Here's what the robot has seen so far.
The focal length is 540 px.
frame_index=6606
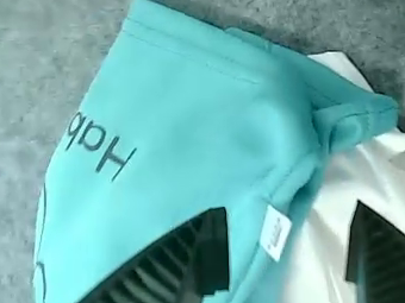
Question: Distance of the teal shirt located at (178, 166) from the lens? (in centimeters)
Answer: 21.4 cm

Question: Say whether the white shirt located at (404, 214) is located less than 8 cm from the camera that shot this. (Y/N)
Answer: N

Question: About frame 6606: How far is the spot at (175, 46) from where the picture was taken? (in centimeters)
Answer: 23.9 cm

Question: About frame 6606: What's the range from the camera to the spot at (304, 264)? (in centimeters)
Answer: 19.8 cm

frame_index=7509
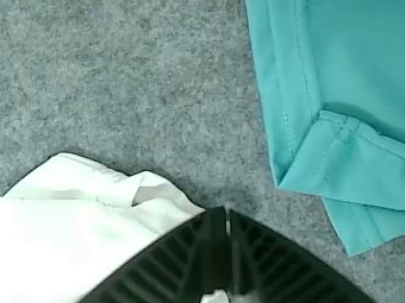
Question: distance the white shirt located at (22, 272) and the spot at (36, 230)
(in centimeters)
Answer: 2.1 cm

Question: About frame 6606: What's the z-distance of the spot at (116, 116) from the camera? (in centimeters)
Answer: 24.6 cm

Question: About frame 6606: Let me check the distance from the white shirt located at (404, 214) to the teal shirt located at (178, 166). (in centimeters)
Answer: 8.8 cm

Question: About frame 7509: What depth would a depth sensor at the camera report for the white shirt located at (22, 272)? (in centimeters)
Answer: 26.5 cm

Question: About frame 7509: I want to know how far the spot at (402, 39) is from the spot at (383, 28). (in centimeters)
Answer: 1.1 cm

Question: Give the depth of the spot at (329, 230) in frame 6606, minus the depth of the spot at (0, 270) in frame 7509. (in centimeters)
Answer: -7.3 cm

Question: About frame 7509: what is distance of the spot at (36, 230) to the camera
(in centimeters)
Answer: 26.5 cm

